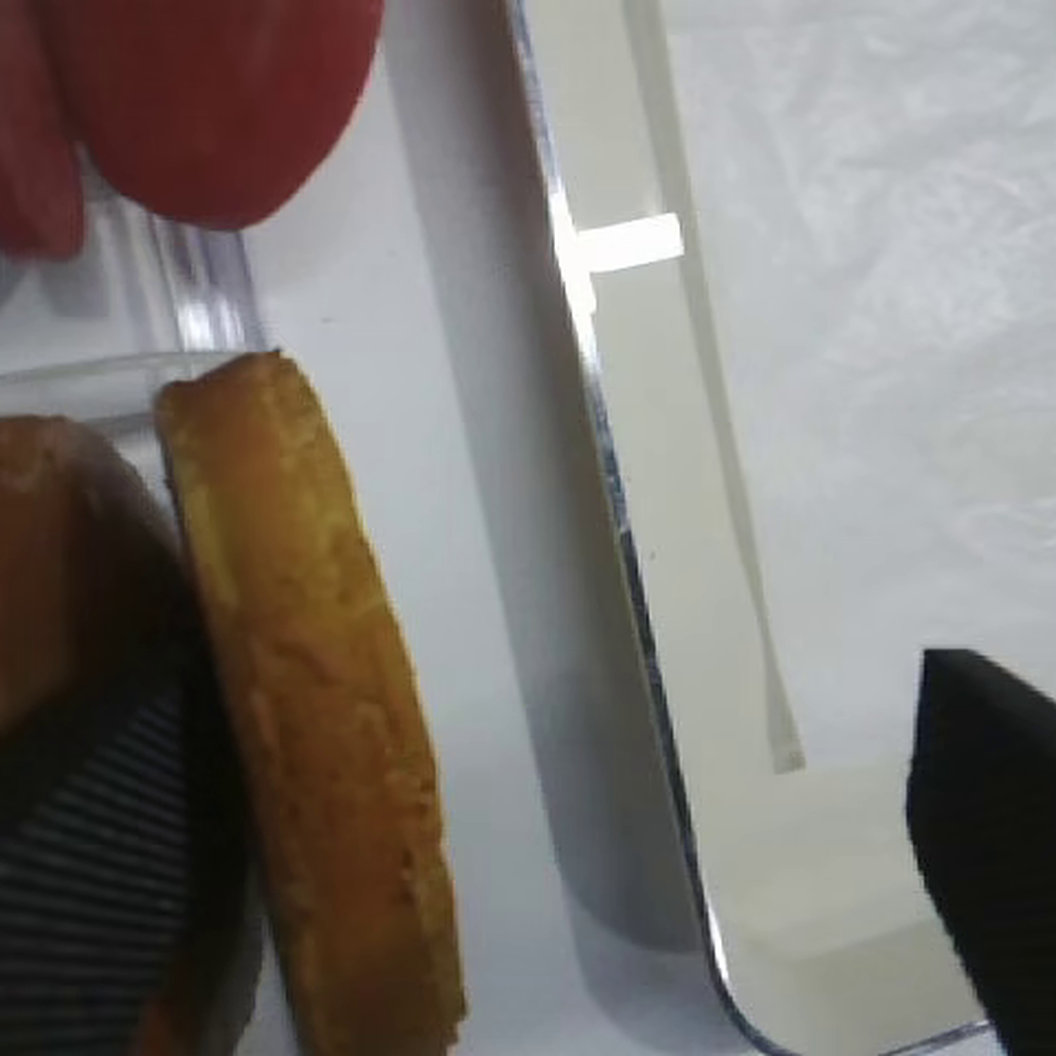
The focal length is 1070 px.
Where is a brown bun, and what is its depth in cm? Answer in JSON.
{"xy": [309, 647], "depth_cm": 10.5}
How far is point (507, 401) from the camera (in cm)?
21.6
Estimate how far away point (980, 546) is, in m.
0.237
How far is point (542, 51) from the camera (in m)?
0.213
